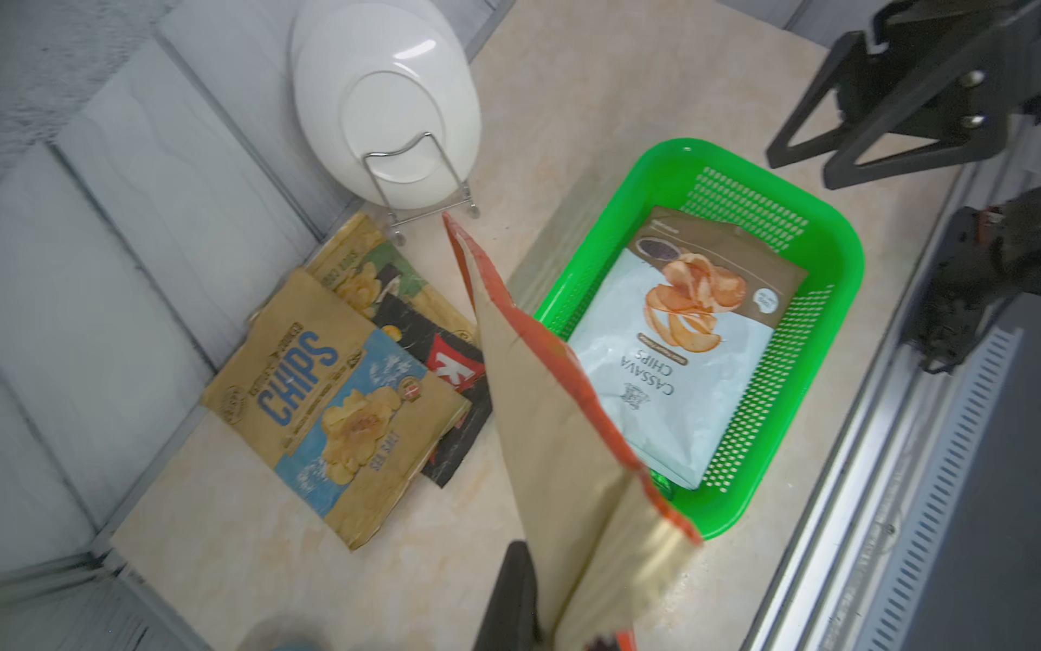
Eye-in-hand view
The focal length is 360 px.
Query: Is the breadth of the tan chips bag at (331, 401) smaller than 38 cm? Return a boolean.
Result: true
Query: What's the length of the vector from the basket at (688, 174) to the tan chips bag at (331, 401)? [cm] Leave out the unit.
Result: 50.5
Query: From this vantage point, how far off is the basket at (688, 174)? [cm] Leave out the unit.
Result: 44.2
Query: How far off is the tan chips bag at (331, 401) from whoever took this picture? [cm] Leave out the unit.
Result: 44.1
